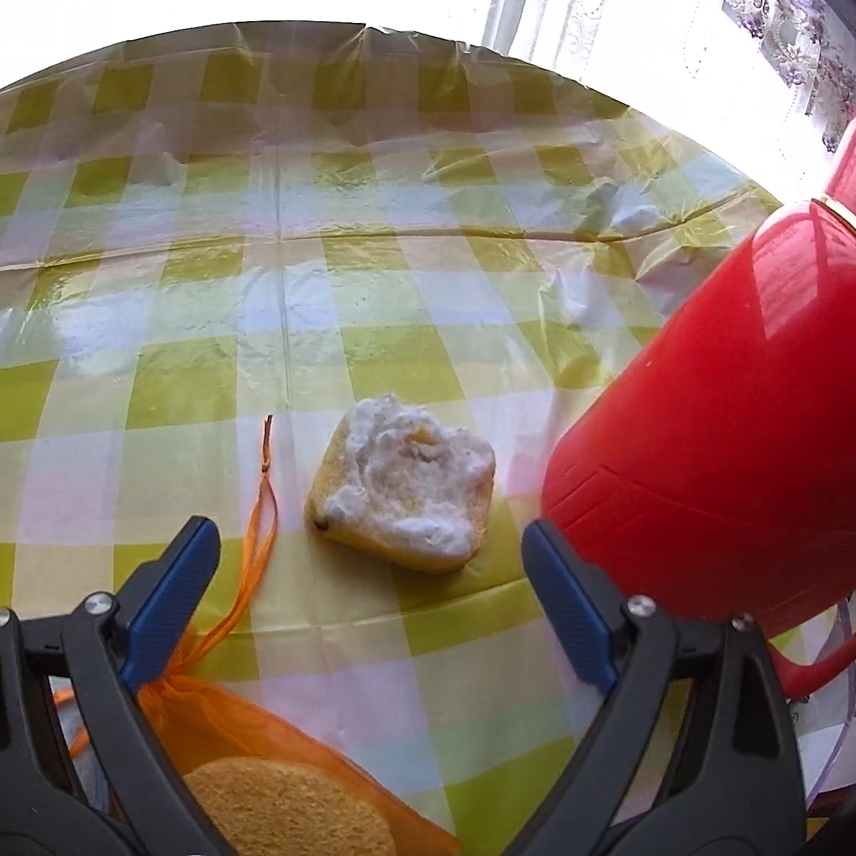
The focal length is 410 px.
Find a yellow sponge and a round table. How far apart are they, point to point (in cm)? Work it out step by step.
Yellow sponge: pixel (405, 501), depth ≈ 13.6 cm
Round table: pixel (299, 277), depth ≈ 24.3 cm
Offset in the image plane ≈ 12.8 cm
Depth offset = 24.3 − 13.6 = 10.7 cm
Distance = √(offset in the image plane² + depth offset²) = √(12.8² + 10.7²) = 16.7 cm
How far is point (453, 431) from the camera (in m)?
0.154
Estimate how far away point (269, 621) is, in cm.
12.8
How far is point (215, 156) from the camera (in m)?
0.296
